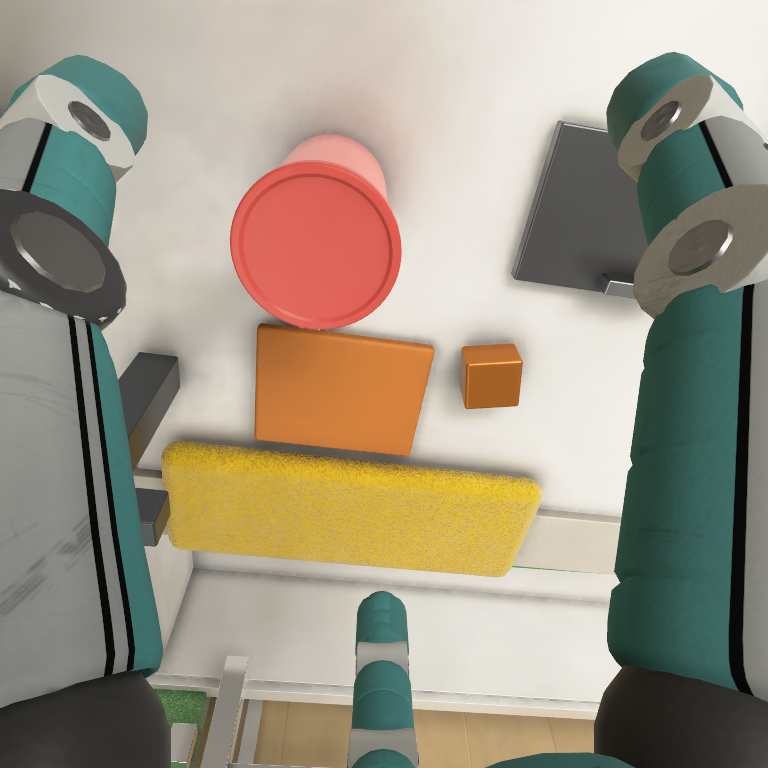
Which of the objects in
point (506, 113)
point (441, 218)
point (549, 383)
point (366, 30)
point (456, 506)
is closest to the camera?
point (366, 30)

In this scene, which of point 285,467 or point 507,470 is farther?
point 507,470

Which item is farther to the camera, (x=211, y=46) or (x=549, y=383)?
(x=549, y=383)

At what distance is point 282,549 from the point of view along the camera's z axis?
58.2cm

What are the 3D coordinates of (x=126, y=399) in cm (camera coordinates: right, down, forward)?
(-20.7, 1.2, 42.0)

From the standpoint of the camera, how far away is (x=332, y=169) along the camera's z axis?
26.4 cm

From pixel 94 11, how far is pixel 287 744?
156.6 centimetres

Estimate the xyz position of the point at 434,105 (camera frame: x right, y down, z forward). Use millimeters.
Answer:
(36, -199, 373)

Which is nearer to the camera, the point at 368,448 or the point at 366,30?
the point at 366,30

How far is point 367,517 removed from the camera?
1.823ft

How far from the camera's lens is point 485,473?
1.831 feet

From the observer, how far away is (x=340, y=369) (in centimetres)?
48.0

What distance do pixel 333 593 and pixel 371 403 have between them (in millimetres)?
1169

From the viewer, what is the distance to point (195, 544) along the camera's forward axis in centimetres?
57.5

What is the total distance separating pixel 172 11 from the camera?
341 millimetres

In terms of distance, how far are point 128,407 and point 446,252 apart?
284mm

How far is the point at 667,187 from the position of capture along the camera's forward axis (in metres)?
0.07

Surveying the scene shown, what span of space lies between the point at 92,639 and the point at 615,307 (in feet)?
1.60

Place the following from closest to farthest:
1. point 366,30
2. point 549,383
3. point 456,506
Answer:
point 366,30
point 549,383
point 456,506

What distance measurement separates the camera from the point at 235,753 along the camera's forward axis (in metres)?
1.33

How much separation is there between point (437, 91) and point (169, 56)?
184 millimetres

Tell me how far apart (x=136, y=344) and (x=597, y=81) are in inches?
16.88

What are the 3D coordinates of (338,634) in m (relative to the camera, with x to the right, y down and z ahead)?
(-0.122, 0.674, 1.405)
